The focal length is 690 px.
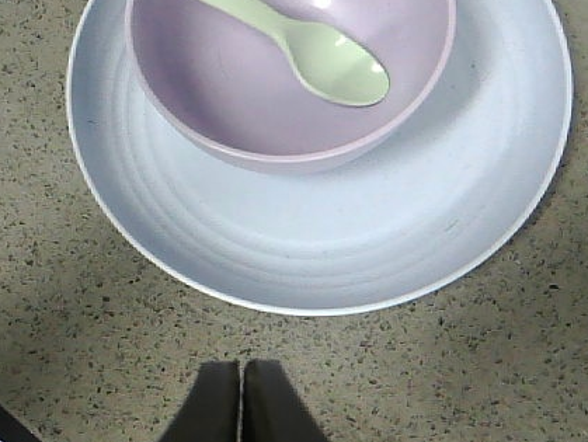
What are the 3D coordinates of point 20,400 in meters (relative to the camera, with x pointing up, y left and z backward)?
(-0.079, 0.121, -0.297)

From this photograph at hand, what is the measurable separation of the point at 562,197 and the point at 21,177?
25.6 centimetres

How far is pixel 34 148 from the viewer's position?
0.34 metres

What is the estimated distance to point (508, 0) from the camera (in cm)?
34.0

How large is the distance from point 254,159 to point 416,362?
11.7cm

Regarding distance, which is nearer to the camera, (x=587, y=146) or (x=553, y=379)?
(x=553, y=379)

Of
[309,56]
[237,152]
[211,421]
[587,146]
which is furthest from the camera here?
[587,146]

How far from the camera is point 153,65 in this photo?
29.2 centimetres

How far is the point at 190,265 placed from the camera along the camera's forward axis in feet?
0.96

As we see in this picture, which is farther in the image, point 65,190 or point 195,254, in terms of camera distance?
point 65,190

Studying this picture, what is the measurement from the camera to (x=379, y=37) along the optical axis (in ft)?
1.09

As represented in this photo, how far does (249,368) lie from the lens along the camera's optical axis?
11.2 cm

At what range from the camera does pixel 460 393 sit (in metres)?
0.30

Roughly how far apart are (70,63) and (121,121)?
1.35 inches

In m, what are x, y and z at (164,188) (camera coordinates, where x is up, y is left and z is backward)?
(0.015, 0.060, -0.316)

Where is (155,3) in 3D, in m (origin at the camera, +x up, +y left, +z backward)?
(0.095, 0.061, -0.301)

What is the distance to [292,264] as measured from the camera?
30.6cm

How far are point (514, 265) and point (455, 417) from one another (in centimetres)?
7.3

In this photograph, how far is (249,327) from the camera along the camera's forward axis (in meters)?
0.31

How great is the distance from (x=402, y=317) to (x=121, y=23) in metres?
0.20

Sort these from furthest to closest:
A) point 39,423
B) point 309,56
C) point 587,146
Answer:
point 587,146, point 309,56, point 39,423

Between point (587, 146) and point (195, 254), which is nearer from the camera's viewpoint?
point (195, 254)

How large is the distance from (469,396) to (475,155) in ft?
0.36
